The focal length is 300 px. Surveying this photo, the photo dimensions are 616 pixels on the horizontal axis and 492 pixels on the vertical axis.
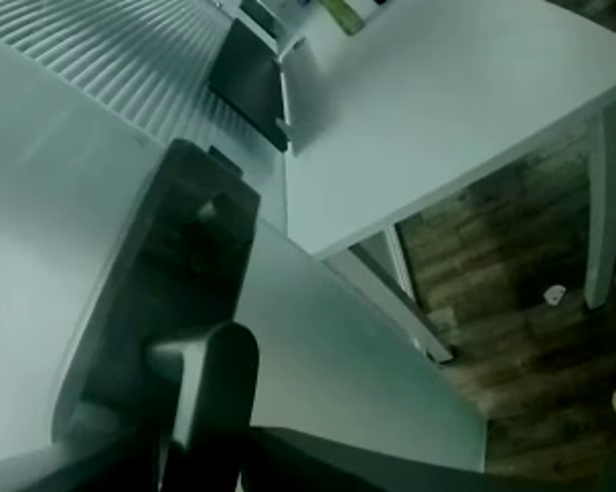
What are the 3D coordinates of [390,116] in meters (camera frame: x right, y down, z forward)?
(0.153, -0.230, 0.557)

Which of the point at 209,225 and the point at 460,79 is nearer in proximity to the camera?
the point at 209,225

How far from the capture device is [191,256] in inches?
5.03

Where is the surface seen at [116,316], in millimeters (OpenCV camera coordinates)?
(-75, 28, 102)

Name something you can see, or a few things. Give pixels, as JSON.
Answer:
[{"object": "lever", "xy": [209, 379]}]

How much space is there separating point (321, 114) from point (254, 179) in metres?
0.26

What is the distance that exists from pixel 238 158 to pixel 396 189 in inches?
12.17

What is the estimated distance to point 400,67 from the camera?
2.023 feet

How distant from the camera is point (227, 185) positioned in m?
0.15

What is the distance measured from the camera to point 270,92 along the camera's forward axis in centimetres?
82.3

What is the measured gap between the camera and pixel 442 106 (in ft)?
1.60

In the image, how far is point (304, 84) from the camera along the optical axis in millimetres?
897

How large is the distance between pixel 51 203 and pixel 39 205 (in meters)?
0.01

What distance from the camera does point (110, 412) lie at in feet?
0.30

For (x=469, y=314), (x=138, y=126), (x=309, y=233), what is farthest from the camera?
(x=469, y=314)

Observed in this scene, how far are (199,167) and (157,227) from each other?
4.1cm

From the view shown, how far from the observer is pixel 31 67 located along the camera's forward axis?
278 millimetres

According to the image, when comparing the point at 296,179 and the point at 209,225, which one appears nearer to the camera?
the point at 209,225
